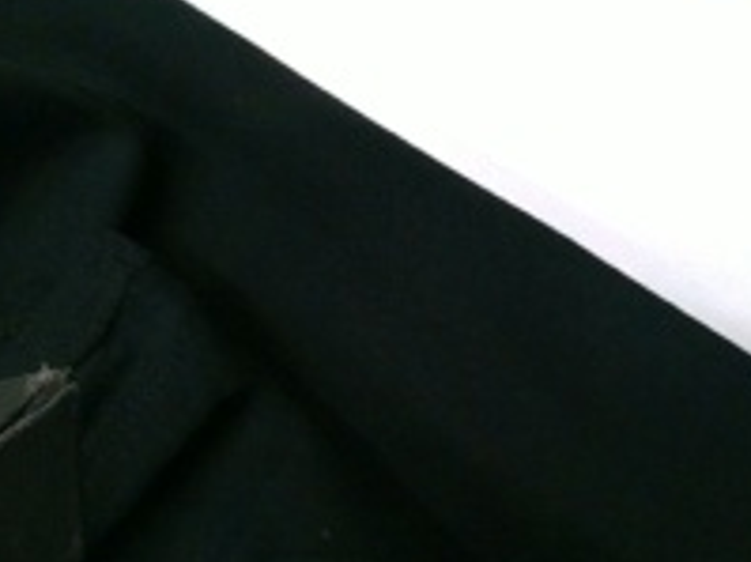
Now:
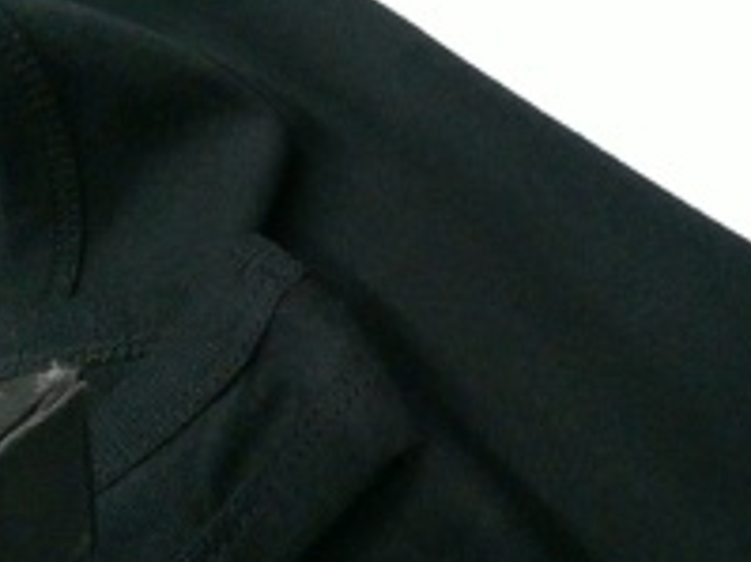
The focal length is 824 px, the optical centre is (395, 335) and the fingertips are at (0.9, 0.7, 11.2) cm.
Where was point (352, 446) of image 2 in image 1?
[188, 395]
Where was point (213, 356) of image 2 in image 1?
[75, 331]
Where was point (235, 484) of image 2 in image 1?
[90, 430]
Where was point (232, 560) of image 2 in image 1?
[91, 493]
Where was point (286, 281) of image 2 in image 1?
[133, 267]
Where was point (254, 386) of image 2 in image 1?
[109, 352]
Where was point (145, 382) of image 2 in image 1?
[18, 357]
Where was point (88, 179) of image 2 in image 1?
out of view
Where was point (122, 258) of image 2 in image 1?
[2, 258]
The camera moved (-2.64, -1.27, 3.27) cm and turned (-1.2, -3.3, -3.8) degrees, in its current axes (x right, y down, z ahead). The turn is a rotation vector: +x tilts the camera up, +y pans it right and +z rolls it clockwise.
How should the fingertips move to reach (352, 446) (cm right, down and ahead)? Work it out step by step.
Match in image 1: (188, 395)
Lens distortion: small
With the camera's turn undone = (188, 395) rotated by (1.2, 3.3, 3.8) degrees = (235, 365)
Parallax in x = 235 − 352 = -117 px
Pixels from centre = 235 − 395 = -160 px
Depth = (focal length × move right − pixels from centre × move ahead) ÷ parallax = (824 × (-2.64) − (-160) × 3.27) ÷ (-117) = (-2175.36 − (-523.2)) ÷ (-117) = -1652.16 ÷ (-117) = 14.1 cm
Right of the camera = (x − centre x) × depth ÷ focal length = (352 − 395) × 14.1 ÷ 824 = -0.7 cm
Down from the camera = (y − centre y) × depth ÷ focal length = (446 − 335) × 14.1 ÷ 824 = 1.9 cm
From the fingertips = (right, down, depth) − fingertips = (-0.7, 1.9, 14.1) − (0.9, 0.7, 11.2) = (-1.6, 1.2, 2.9) cm
If I closed now, would that point be between the fingertips? no
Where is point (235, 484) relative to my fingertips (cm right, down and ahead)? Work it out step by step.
Match in image 1: (90, 430)
Lens distortion: small
With the camera's turn undone = (90, 430) rotated by (1.2, 3.3, 3.8) degrees = (138, 392)
Parallax in x = 138 − 235 = -97 px
Pixels from centre = 138 − 395 = -257 px
Depth = (focal length × move right − pixels from centre × move ahead) ÷ parallax = (824 × (-2.64) − (-257) × 3.27) ÷ (-97) = (-2175.36 − (-840.39)) ÷ (-97) = -1334.97 ÷ (-97) = 13.8 cm
Right of the camera = (x − centre x) × depth ÷ focal length = (235 − 395) × 13.8 ÷ 824 = -2.7 cm
Down from the camera = (y − centre y) × depth ÷ focal length = (484 − 335) × 13.8 ÷ 824 = 2.5 cm
From the fingertips = (right, down, depth) − fingertips = (-2.7, 2.5, 13.8) − (0.9, 0.7, 11.2) = (-3.6, 1.8, 2.6) cm
If I closed now, would that point be between the fingertips? no
